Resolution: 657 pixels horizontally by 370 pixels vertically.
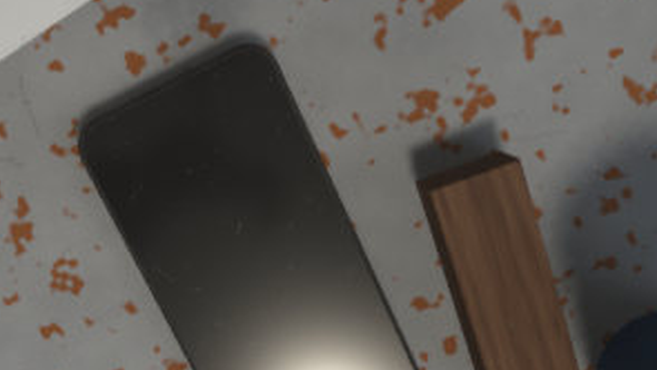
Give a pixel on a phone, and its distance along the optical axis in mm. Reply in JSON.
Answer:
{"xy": [257, 266], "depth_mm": 287}

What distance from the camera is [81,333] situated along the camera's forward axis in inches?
11.39

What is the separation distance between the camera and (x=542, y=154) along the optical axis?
0.995 ft

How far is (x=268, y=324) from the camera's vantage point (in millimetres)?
291

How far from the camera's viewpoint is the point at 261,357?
29.2 cm

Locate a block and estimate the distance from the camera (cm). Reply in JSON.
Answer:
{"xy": [499, 279], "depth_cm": 28.7}

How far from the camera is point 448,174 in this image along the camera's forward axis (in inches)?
11.45
